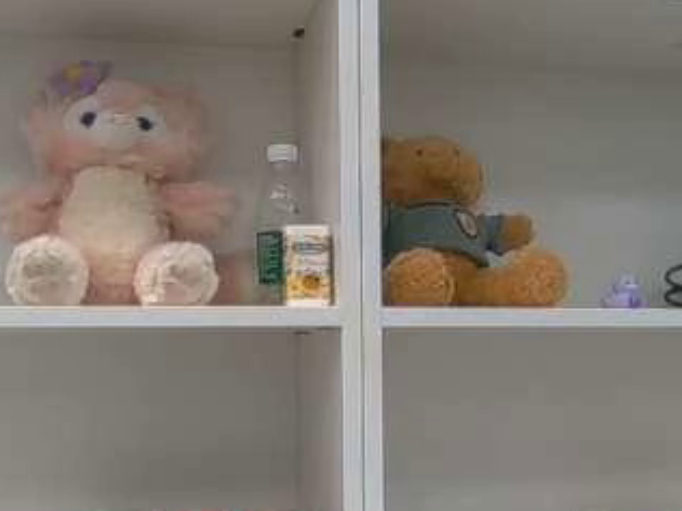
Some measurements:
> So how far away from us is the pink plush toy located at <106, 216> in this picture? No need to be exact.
Approx. 833 millimetres.
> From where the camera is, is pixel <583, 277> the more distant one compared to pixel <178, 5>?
Yes.
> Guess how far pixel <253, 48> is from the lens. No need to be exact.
Approx. 1034 millimetres.
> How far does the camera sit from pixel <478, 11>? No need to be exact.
Approx. 939 millimetres.
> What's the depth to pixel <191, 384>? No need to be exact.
Approx. 966 millimetres.
